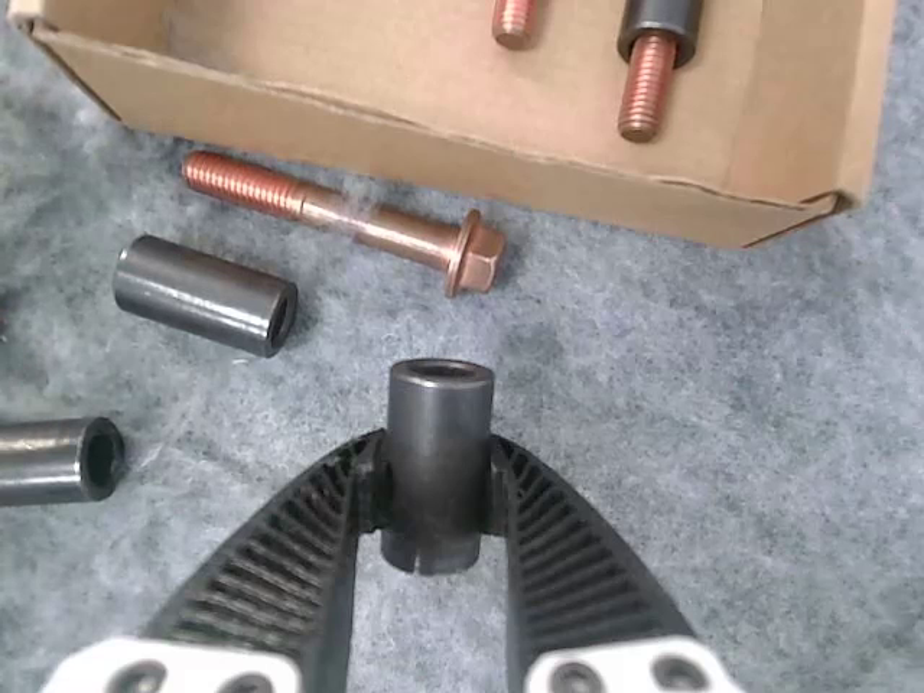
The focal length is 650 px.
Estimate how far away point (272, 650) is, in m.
0.078
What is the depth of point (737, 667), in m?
0.149
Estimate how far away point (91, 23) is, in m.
0.123
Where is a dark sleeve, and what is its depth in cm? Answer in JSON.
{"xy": [436, 435], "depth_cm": 11.0}
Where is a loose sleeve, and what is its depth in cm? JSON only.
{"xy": [207, 293], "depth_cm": 13.8}
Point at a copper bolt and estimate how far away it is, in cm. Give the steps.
Position in the image: (348, 217)
Opposite edges: (240, 160), (497, 268)
Size in pixels = sqrt((497 - 240)^2 + (268 - 160)^2) = 279 px
Physical size ≈ 6.5 cm
Distance from the camera = focal length * physical size / size in pixels = 650 * 6.5 / 279 = 15.1 cm
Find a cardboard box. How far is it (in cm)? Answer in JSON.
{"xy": [435, 130], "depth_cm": 11.9}
